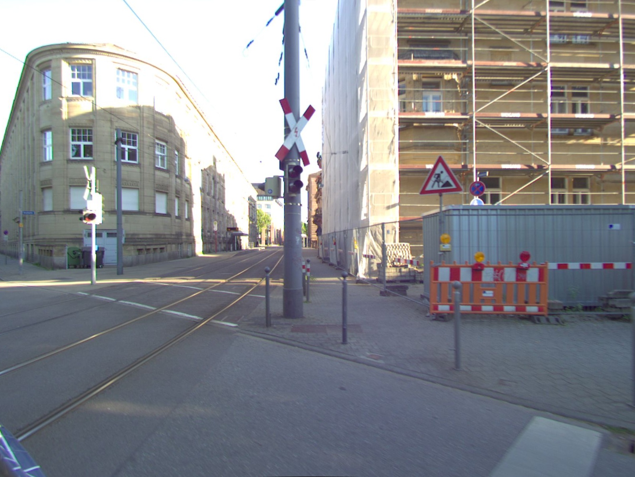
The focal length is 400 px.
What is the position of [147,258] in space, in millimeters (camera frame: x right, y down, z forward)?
(-12035, 1363, 27859)

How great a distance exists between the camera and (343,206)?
21.7 metres

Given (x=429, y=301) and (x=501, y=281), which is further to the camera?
(x=429, y=301)

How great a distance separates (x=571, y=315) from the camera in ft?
26.5

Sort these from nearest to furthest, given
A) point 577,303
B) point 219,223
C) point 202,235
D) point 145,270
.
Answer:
point 577,303, point 145,270, point 202,235, point 219,223

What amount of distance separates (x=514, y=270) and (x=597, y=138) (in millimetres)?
14348

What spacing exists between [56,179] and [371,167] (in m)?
25.3

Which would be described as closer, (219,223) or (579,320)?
(579,320)

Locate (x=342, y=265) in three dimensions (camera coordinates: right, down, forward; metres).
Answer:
(1.19, 1.26, 19.05)

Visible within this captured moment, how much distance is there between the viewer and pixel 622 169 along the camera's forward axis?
52.7ft

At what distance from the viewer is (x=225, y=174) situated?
63177 mm

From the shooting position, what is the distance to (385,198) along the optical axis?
18903mm

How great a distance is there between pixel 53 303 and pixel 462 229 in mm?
10299

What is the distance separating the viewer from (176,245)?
35.2 m

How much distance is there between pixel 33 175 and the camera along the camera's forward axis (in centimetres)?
3258

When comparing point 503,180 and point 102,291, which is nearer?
point 102,291

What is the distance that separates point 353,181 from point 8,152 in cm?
5885

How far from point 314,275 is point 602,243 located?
13005 millimetres

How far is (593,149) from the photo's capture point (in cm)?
1765

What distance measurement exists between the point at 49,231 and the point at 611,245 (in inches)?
1308

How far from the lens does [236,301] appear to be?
10.6 meters

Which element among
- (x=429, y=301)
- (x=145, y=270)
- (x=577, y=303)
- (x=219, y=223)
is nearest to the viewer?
(x=577, y=303)

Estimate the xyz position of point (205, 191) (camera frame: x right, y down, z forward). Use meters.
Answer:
(-13.50, -5.52, 47.60)
